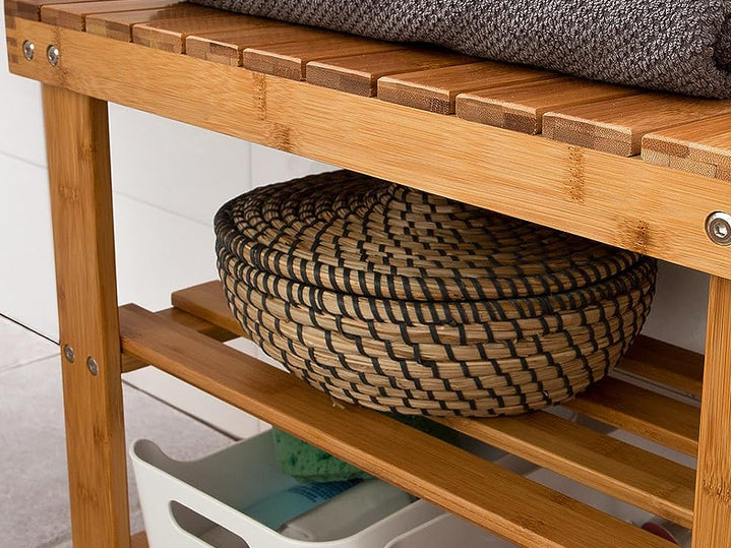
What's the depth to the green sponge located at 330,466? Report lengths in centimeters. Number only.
120.8
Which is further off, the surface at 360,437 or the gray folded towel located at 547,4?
surface at 360,437
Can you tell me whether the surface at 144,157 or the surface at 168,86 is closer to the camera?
surface at 168,86
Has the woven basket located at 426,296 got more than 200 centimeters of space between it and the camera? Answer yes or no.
no
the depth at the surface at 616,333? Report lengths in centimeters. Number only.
103.9
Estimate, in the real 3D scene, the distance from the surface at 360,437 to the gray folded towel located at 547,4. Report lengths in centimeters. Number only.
27.8
